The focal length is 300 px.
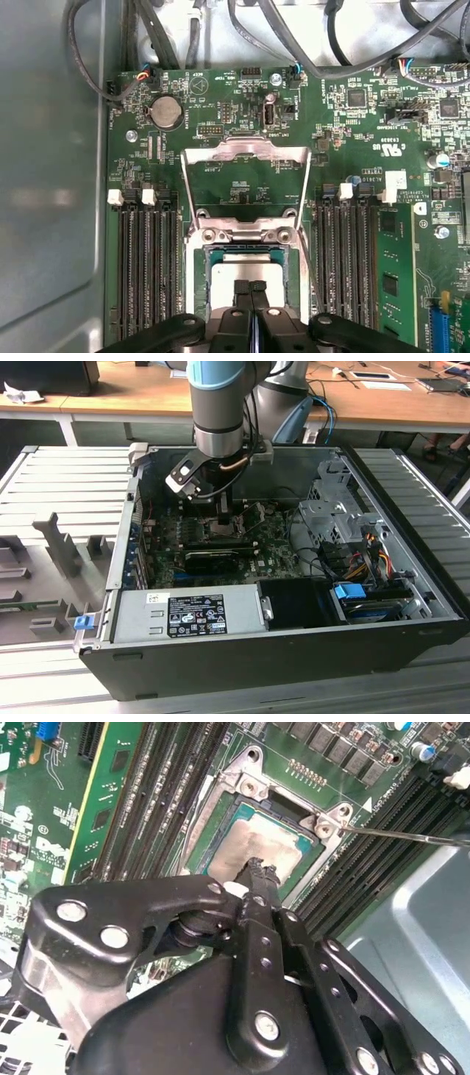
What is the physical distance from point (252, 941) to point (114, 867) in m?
0.118

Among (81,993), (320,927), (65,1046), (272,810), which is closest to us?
(81,993)

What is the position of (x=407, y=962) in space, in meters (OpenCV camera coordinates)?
(0.094, 0.035, 0.162)

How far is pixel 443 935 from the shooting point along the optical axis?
6.04 inches

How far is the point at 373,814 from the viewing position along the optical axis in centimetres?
15.9

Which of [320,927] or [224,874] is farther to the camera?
[320,927]

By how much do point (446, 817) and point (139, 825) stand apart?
0.165m

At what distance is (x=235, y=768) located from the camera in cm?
14.4

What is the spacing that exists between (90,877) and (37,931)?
0.379 feet

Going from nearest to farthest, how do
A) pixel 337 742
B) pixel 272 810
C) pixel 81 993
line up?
pixel 81 993
pixel 337 742
pixel 272 810

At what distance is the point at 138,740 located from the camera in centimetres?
13.3

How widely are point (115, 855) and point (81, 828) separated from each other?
0.041m

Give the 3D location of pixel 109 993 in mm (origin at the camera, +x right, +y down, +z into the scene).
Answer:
(-28, 21, 65)

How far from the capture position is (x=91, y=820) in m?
0.134

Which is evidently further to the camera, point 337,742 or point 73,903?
point 337,742

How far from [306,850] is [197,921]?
0.285ft

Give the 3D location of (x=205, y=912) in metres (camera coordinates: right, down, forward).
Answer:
(-0.010, 0.005, 0.104)

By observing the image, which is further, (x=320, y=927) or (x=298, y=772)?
(x=320, y=927)

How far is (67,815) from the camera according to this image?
0.521 feet

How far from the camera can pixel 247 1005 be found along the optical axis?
64 mm

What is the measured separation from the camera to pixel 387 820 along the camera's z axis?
160mm

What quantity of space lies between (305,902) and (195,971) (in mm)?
126

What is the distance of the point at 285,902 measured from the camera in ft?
0.625
